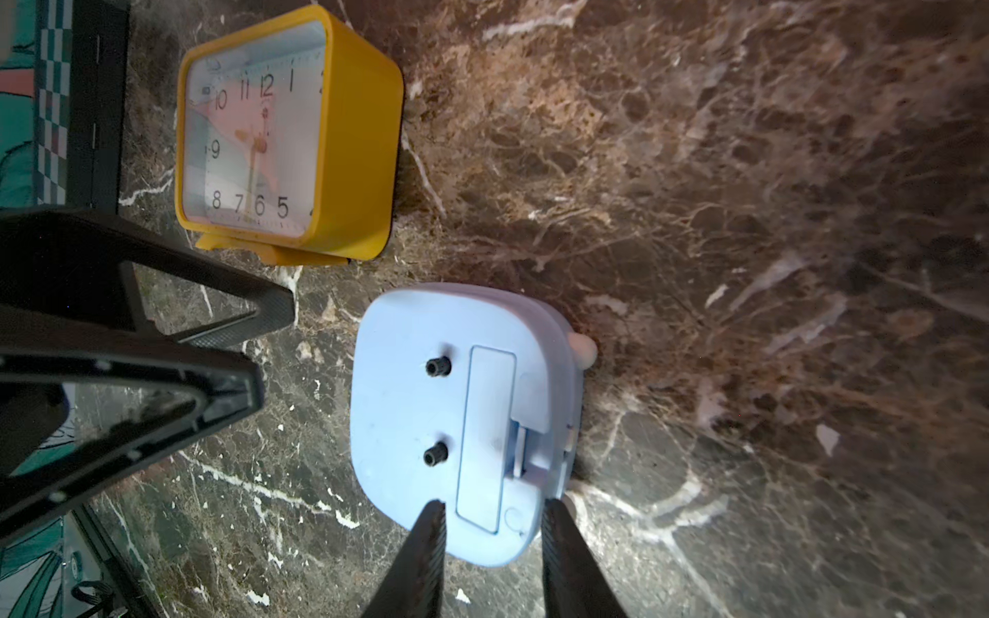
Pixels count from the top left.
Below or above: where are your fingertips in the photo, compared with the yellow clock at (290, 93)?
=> Below
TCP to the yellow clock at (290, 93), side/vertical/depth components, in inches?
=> Left: 4.1 inches, up: 4.1 inches, forward: 5.7 inches
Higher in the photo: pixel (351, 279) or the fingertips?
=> Pixel (351, 279)
